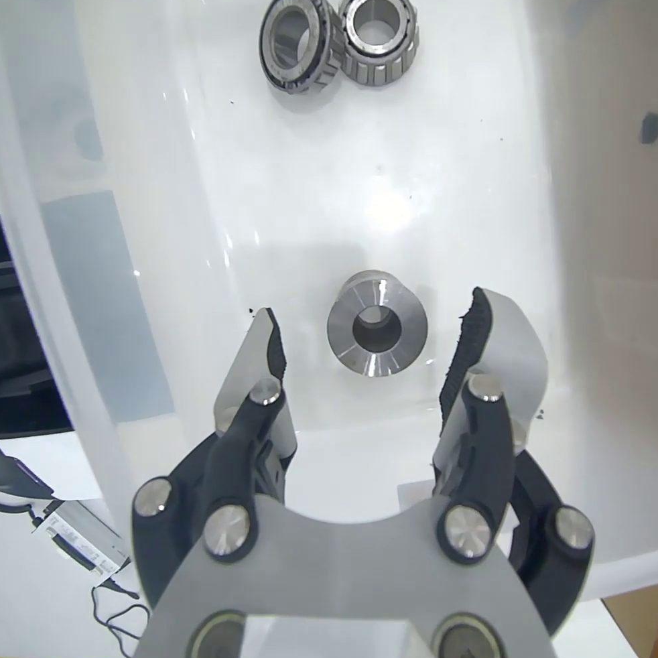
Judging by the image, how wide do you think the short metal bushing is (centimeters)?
My estimate is 4 cm.
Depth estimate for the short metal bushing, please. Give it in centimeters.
Estimated at 12 cm.
